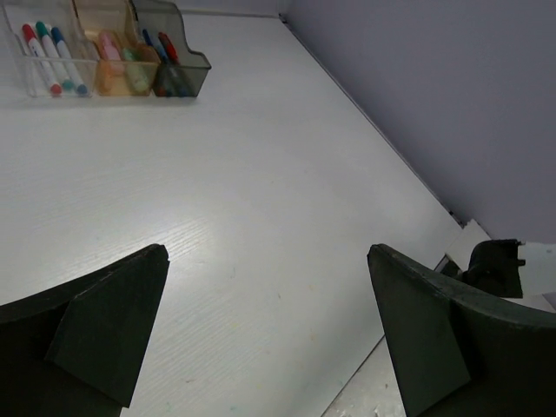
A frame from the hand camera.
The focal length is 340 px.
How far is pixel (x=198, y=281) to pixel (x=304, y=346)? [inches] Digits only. 6.1
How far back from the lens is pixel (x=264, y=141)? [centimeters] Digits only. 58.6
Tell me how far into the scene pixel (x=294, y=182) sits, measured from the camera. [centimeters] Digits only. 56.9
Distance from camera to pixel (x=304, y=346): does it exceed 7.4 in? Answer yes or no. Yes.
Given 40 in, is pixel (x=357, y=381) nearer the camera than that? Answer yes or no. Yes.
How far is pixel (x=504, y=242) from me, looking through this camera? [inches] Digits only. 19.7
